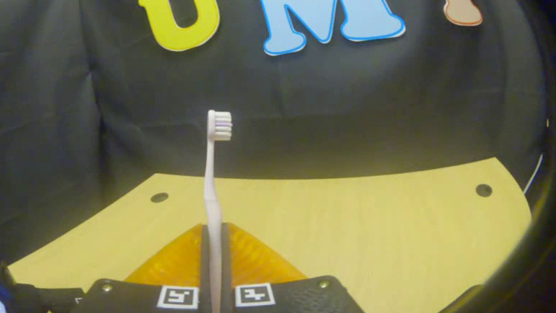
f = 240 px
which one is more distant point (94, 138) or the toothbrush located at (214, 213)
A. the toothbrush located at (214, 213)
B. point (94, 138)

B

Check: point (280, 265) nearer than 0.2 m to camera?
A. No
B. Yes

B

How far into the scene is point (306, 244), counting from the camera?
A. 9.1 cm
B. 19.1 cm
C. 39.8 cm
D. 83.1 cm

C

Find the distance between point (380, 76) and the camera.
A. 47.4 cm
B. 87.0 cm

A

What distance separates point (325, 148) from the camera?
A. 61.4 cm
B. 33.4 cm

A

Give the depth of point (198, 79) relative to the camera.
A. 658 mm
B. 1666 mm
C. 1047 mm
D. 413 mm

A

